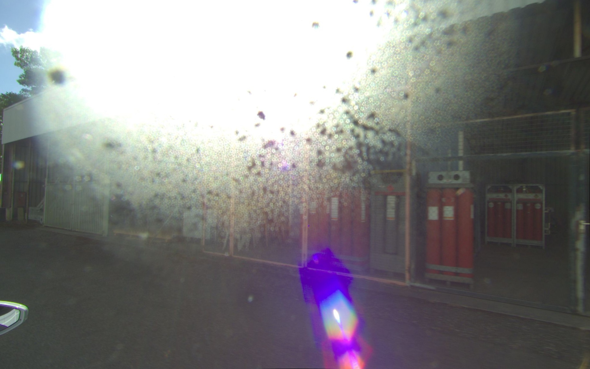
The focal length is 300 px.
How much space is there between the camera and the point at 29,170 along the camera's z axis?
54.5ft

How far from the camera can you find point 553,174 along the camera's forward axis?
14.7 m

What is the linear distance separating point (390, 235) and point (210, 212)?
16.4ft

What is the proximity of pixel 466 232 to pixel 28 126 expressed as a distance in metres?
17.9

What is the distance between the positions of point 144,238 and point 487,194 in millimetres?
10832

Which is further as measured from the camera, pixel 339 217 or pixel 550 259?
pixel 550 259

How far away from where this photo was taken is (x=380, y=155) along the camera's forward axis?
276 inches

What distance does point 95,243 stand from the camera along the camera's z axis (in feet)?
29.1

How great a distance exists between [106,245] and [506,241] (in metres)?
12.0

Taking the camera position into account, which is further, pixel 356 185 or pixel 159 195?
pixel 159 195

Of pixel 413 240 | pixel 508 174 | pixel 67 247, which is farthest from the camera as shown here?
pixel 508 174

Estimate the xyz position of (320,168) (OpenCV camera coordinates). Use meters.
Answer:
(0.66, -0.54, 7.85)

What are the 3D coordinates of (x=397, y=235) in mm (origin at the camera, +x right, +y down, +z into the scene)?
(1782, 756, 5242)

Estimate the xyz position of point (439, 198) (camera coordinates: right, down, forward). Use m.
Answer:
(2.41, 0.14, 5.05)

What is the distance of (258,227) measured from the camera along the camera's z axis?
8.65 meters

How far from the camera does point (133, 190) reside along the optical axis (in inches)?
601

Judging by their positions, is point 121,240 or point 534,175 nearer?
point 121,240

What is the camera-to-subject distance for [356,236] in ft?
18.5

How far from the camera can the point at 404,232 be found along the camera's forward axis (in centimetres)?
534

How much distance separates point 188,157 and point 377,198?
22.4m

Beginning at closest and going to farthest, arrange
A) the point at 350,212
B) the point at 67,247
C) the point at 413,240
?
1. the point at 413,240
2. the point at 350,212
3. the point at 67,247

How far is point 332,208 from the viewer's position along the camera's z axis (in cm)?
596

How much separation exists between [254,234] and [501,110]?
396 inches
